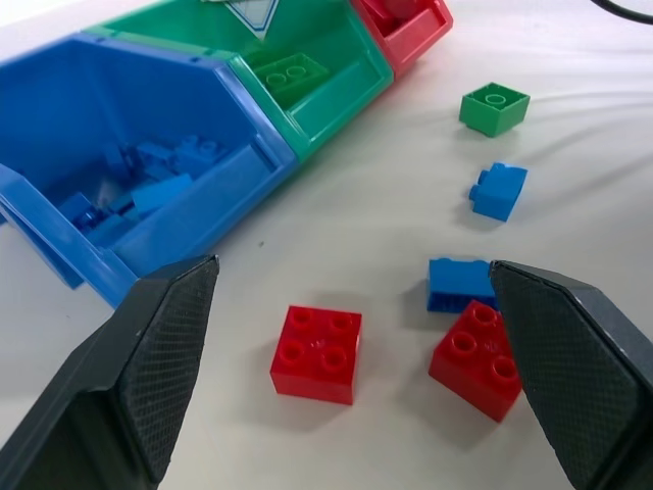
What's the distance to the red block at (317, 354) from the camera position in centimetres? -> 15.4
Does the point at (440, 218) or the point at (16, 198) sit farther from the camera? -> point at (440, 218)
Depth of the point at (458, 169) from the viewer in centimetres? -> 25.8
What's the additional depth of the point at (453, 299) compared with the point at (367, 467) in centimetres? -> 3.9
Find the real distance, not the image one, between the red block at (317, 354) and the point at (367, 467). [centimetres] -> 4.3
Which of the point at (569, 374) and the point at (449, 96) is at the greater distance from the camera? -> point at (449, 96)
